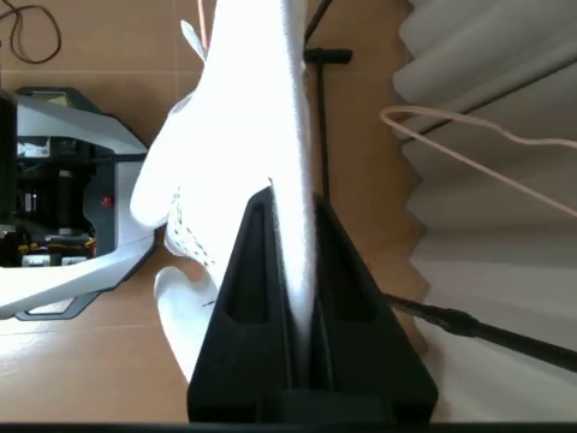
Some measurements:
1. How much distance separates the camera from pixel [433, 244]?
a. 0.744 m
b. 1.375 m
b
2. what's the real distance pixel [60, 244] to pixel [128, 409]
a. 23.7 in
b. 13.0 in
a
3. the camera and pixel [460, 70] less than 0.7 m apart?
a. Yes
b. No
b
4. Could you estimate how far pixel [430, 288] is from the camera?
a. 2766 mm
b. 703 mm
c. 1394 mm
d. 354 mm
c
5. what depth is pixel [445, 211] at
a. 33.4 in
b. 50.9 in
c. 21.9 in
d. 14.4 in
b
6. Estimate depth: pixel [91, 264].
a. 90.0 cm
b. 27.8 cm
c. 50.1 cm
a
